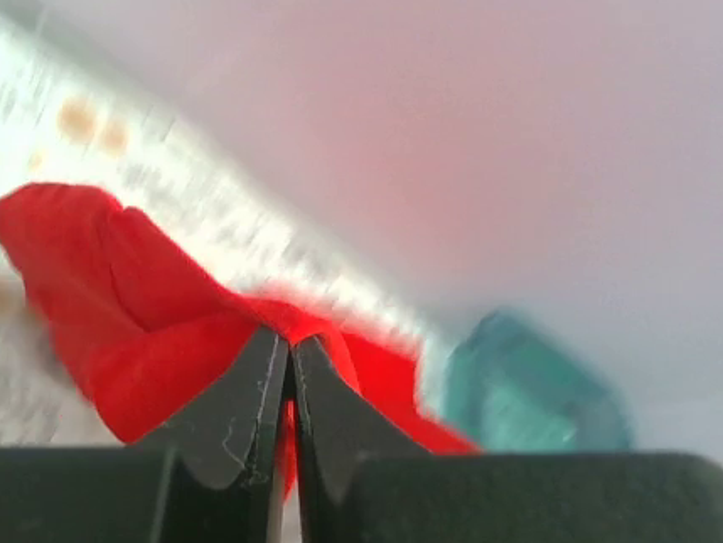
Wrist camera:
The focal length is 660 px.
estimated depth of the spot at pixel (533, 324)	36.6 inches
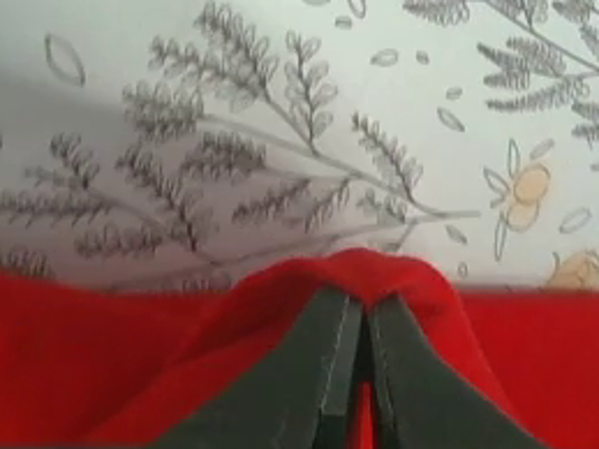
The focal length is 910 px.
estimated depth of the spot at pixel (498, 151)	8.1 inches
